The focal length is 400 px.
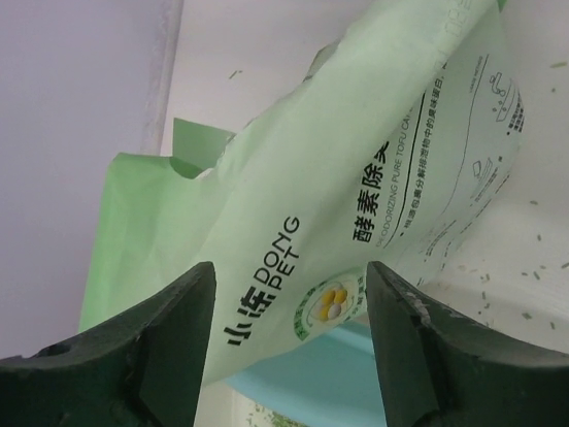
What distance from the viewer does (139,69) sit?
571 millimetres

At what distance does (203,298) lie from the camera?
12.8cm

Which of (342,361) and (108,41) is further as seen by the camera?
(108,41)

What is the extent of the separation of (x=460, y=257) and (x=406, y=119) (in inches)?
7.21

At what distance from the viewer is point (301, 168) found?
0.552ft

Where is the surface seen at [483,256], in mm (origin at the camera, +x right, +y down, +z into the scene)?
(158, 34, 313)

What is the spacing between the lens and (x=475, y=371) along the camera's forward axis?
5.9 cm

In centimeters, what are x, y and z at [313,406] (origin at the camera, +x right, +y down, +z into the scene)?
(1.7, 11.4, 23.5)

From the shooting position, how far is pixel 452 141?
0.207 m

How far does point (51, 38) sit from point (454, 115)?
0.488 m

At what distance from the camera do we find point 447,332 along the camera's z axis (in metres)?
0.080

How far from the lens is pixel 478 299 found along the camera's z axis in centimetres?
31.7

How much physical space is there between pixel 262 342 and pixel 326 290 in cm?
4.0

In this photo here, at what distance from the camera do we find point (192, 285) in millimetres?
116

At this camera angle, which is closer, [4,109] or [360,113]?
[360,113]

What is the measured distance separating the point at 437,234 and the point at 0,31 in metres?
0.505

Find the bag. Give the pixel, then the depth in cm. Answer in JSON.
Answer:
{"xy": [371, 165], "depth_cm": 18.3}
